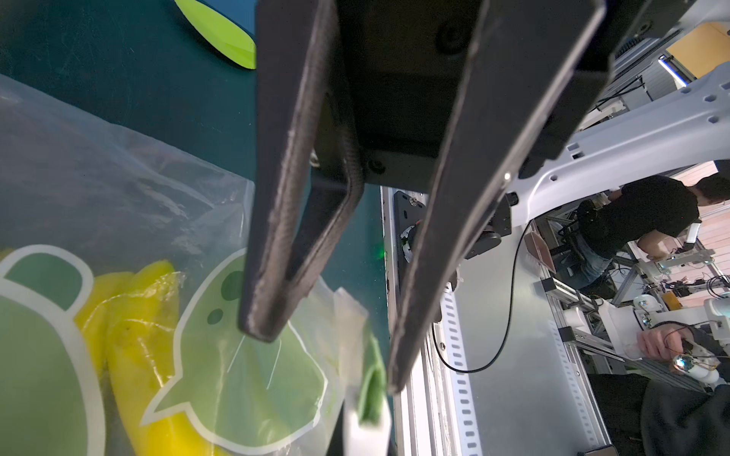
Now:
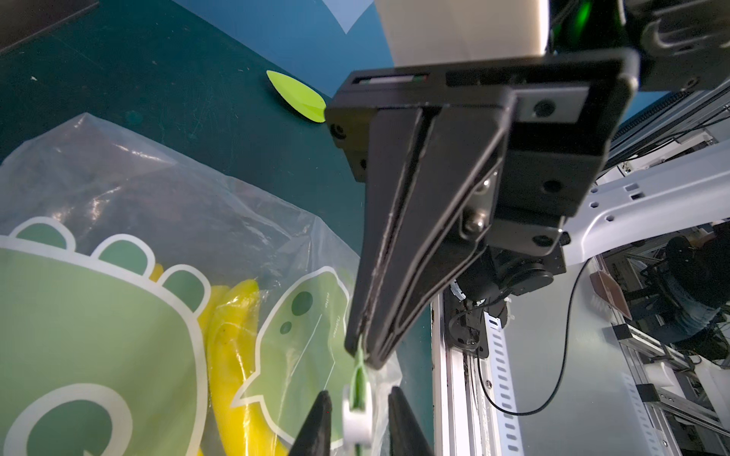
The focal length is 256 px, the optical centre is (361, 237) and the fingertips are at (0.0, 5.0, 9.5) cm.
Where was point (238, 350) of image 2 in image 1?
[149, 352]
